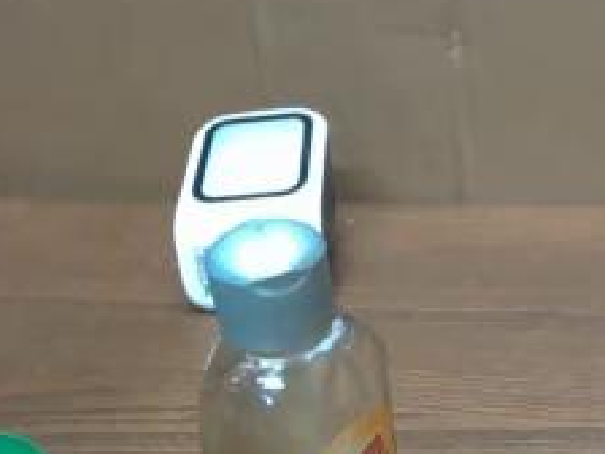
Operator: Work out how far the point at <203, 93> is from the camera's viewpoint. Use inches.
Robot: 27.2 inches
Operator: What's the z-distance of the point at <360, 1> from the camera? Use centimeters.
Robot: 61.0 centimeters
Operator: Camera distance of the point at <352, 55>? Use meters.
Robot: 0.628 meters
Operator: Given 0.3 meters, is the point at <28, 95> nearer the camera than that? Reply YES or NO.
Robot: NO
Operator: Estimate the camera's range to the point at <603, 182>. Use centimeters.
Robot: 59.4 centimeters
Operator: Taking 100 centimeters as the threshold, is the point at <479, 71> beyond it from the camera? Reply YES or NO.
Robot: NO
